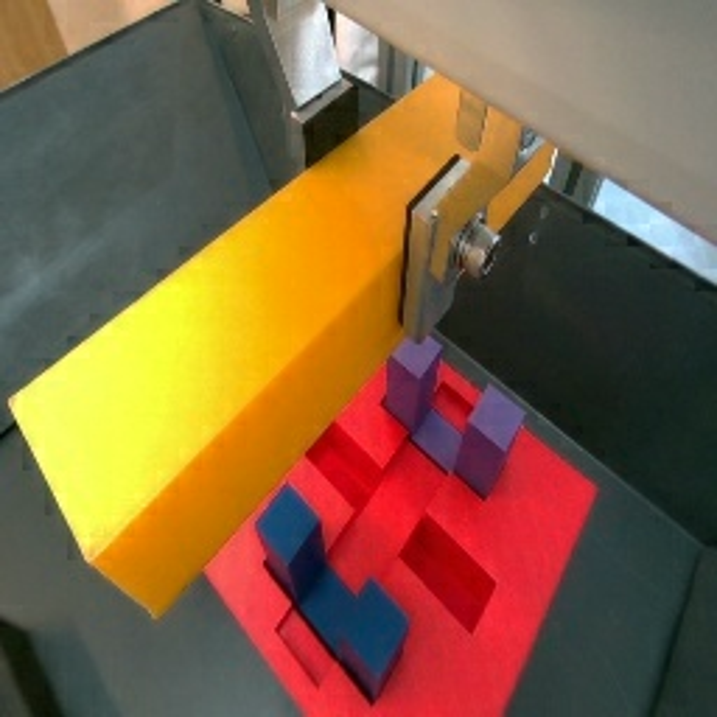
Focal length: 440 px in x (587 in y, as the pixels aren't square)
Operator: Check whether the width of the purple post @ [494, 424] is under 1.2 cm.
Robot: No
